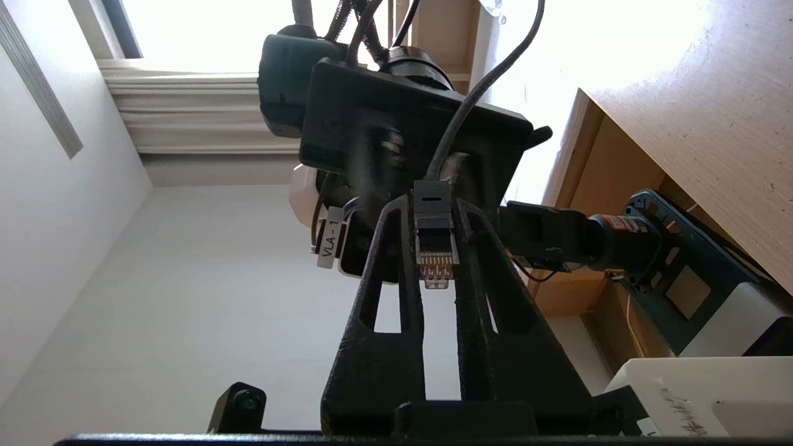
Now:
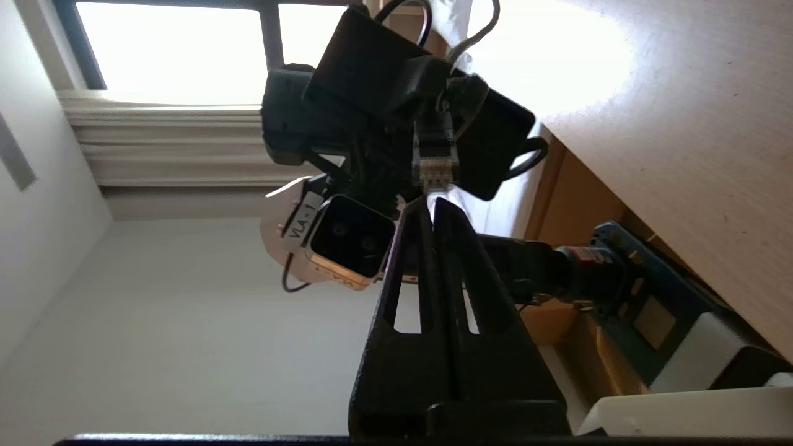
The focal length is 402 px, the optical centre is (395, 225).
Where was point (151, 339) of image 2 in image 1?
[192, 299]
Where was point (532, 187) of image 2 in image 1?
[566, 155]
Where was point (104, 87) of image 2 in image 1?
[140, 55]
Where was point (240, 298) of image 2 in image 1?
[273, 262]
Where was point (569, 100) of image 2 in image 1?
[610, 63]
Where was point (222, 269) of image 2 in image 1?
[255, 234]
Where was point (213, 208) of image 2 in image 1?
[246, 175]
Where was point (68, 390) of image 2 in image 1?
[122, 343]
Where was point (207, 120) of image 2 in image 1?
[238, 87]
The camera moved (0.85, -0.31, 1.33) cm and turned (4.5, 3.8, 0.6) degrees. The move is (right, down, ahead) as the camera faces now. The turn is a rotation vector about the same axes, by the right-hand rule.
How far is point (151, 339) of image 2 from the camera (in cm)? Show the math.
Match in image 1: (192, 299)
Lens distortion: small
With the camera's turn undone = (192, 299) rotated by (-4.5, -3.8, -0.6) degrees = (154, 338)
Shift in x = 154 - 151 = 3 px, too small to triangulate
Estimated depth ~ 183.5 cm
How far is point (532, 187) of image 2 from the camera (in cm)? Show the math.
Match in image 1: (566, 155)
Lens distortion: small
With the camera's turn undone = (566, 155) rotated by (-4.5, -3.8, -0.6) degrees = (533, 187)
Shift in x = 533 - 532 = 1 px, too small to triangulate
Estimated depth ~ 130.7 cm
